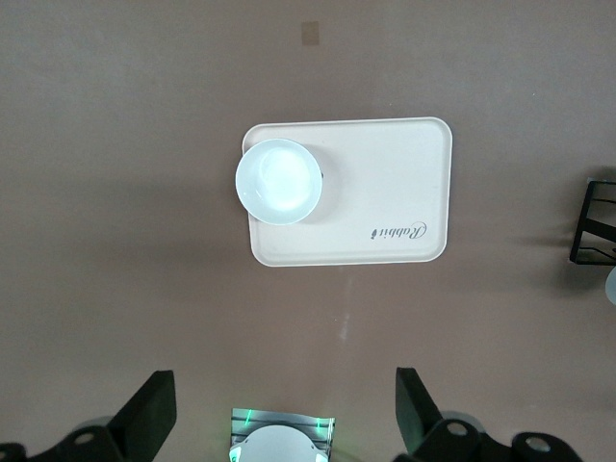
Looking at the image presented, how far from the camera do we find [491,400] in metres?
0.669

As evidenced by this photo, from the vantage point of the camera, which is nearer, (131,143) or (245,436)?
(131,143)

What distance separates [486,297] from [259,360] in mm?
402

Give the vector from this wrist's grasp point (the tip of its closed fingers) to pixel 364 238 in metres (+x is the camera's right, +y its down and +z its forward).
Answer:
(0.095, -0.057, 0.428)

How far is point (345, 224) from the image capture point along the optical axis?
1.924ft

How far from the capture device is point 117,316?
25.14 inches

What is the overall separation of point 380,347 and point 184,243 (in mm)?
375

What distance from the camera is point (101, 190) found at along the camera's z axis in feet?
1.899

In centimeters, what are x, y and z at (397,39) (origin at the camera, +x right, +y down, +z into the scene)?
(11.9, -27.0, 51.3)

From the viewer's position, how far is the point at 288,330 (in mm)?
640

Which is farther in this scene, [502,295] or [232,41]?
[502,295]

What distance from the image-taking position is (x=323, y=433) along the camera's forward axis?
0.698 meters

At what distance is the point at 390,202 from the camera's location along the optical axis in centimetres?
57.5

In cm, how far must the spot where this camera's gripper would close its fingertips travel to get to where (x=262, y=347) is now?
50.9

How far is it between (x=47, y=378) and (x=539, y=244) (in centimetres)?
88.6

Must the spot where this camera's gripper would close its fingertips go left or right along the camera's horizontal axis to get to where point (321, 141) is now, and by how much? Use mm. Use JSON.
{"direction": "right", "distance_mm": 27}

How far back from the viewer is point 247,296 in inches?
24.57

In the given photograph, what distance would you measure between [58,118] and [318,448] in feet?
2.349

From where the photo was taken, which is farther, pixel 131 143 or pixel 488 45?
pixel 131 143

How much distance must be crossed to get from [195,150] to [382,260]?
33.6 centimetres

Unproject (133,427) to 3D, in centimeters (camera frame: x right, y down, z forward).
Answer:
(-5.5, 6.0, 11.5)

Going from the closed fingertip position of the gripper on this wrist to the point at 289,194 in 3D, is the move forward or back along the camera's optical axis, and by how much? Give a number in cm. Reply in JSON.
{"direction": "forward", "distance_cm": 39.3}

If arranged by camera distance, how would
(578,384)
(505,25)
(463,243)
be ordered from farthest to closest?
1. (578,384)
2. (463,243)
3. (505,25)

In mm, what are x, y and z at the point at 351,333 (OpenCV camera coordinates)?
(70, 168, 638)

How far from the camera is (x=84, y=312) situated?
0.638 metres

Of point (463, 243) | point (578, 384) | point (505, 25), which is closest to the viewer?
point (505, 25)

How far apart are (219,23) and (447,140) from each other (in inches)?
14.22
